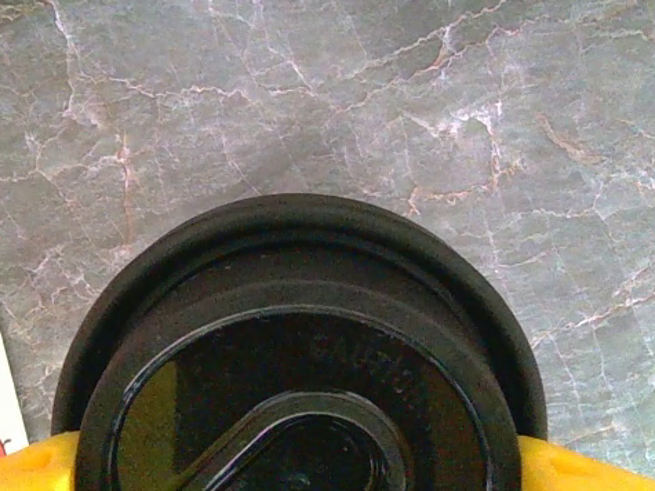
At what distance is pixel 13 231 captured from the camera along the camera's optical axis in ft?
0.66

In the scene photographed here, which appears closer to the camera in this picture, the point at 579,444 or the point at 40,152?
the point at 40,152

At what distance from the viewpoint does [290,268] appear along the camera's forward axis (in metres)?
0.09

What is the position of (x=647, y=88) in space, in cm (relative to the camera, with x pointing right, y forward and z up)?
(11.5, 20.0, 5.6)

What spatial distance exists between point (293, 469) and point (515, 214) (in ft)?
0.47

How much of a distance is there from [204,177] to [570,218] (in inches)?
5.44

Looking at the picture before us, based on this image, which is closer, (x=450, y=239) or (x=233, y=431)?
(x=233, y=431)

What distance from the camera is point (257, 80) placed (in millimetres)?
195

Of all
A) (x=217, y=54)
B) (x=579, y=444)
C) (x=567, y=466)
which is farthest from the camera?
(x=579, y=444)

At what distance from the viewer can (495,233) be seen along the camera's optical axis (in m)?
0.21

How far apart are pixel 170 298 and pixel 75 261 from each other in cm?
12.8

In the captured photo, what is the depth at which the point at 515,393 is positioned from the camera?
0.11 meters

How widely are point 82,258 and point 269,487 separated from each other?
14.2 centimetres

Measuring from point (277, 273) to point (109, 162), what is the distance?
0.439 ft

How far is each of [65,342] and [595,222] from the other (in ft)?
0.69

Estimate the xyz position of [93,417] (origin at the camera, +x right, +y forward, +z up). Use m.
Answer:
(-0.038, 0.085, -0.028)

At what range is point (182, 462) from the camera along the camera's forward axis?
9.2cm

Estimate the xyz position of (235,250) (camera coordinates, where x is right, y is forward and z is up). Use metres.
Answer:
(-0.018, 0.104, -0.001)

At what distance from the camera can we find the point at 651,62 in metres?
0.20

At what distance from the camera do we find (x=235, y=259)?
100mm

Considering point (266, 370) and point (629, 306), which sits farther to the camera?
point (629, 306)

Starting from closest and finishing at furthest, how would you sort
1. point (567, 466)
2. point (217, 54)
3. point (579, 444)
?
point (567, 466), point (217, 54), point (579, 444)

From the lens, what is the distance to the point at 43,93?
0.19 m
